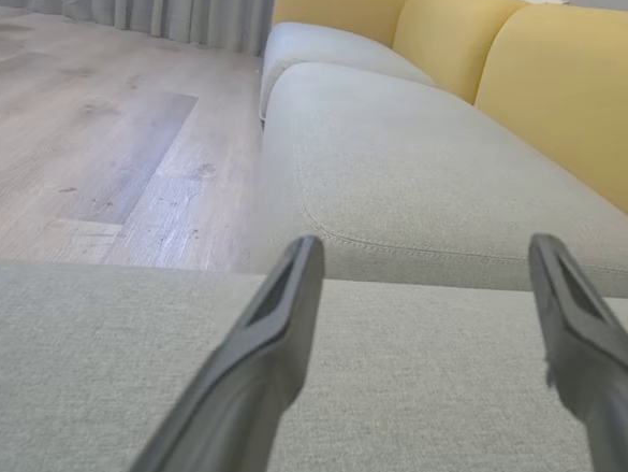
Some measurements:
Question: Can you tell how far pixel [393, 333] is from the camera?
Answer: 13.1 inches from the camera.

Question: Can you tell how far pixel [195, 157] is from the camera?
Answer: 63.9 inches from the camera.

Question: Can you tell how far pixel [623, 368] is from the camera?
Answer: 2.7 inches from the camera.

